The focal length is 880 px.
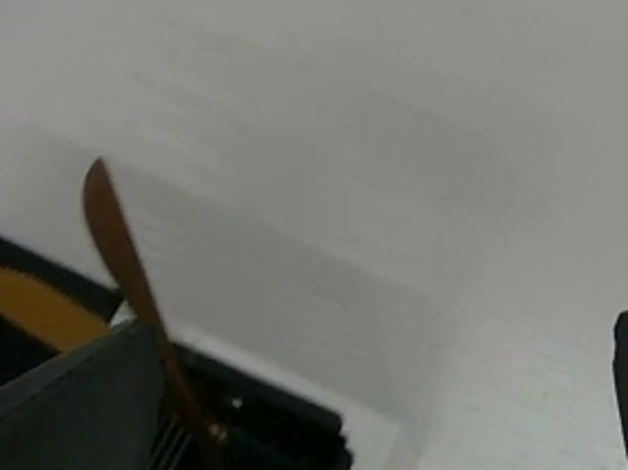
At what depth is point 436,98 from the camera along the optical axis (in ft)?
1.508

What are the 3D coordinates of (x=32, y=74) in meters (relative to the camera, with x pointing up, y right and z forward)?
(0.088, -0.153, 0.499)

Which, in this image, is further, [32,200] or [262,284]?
[32,200]

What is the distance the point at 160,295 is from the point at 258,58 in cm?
13.9

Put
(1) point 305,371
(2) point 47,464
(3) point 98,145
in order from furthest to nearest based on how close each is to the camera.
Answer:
1. (3) point 98,145
2. (1) point 305,371
3. (2) point 47,464

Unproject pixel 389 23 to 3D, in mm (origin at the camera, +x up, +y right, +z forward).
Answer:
(116, 42, 478)

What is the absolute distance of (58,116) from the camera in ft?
1.599

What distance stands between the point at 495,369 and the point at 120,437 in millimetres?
301

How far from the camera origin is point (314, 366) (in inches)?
16.61

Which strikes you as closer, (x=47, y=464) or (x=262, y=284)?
(x=47, y=464)

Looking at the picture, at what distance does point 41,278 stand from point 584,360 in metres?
0.242

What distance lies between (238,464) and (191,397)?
39 millimetres

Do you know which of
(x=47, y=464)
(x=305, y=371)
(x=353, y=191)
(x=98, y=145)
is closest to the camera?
(x=47, y=464)

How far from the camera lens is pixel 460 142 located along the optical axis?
17.70 inches

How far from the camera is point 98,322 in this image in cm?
28.7

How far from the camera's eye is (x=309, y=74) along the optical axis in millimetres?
475

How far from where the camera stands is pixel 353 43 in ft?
1.565

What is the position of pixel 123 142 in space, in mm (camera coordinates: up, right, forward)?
(49, -99, 477)

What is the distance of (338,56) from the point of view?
1.561ft

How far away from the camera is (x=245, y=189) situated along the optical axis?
45.8 cm

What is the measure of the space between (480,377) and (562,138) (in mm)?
132

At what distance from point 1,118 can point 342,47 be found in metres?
0.188

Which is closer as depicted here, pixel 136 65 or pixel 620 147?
pixel 620 147
